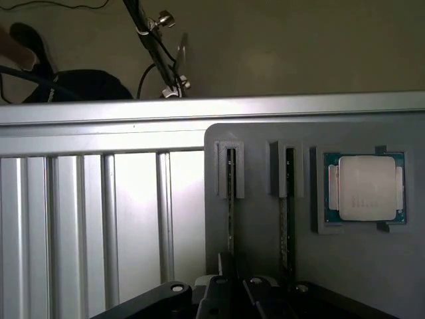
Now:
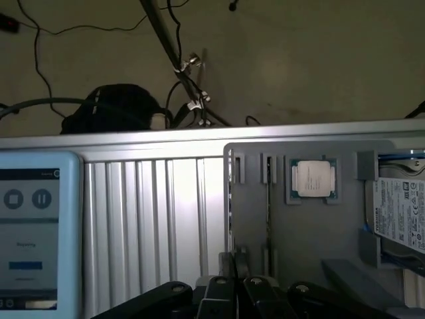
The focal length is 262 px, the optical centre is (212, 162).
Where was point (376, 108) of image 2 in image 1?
hidden
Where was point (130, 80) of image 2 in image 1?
[98, 67]
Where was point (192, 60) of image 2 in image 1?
[162, 20]
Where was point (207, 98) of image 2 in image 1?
[186, 84]
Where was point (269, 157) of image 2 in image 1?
[290, 149]
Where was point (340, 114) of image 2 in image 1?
hidden
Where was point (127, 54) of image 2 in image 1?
[94, 36]
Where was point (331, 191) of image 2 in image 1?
[397, 211]
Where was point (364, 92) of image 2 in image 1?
[360, 86]
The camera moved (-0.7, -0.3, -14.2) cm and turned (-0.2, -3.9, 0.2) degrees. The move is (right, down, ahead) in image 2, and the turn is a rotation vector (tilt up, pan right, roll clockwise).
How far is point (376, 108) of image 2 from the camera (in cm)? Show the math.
Match in image 1: hidden, so can't triangulate
Estimated depth ≈ 115.3 cm
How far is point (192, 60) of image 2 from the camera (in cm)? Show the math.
Match in image 1: (162, 20)
Lens distortion: small
Corrected for the turn = (162, 20) rotated by (0.2, 3.9, -0.2) degrees = (180, 20)
Shift in y = 20 − 60 = -40 px
Pixels from centre = 20 − 162 = -142 px
Depth = (focal length × move down − pixels from centre × move ahead) / shift = (262 × (-0.3) − (-142) × (-14.2)) / (-40) = (-78.6 − 2016.4) / (-40) = -2095 / (-40) = 52.4 cm
